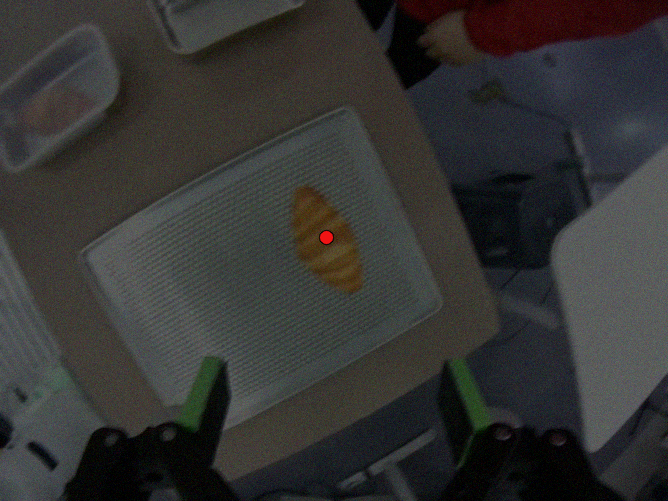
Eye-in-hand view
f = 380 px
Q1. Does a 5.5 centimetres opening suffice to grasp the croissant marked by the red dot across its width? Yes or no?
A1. no

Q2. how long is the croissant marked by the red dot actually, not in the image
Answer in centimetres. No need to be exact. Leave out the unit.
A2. 13

